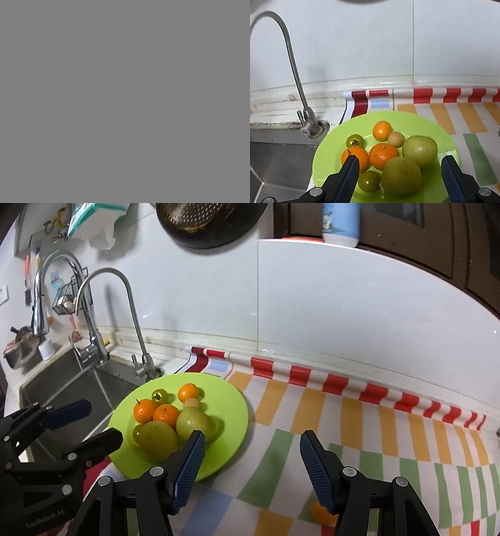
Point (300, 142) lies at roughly 34.3 centimeters from the camera.
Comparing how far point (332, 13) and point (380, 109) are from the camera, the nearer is point (332, 13).
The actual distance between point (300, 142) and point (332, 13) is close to 27.6 centimeters.
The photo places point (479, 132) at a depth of 28.2 centimeters.
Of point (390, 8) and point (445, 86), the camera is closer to point (390, 8).
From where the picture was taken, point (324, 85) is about 40.6 centimeters away.
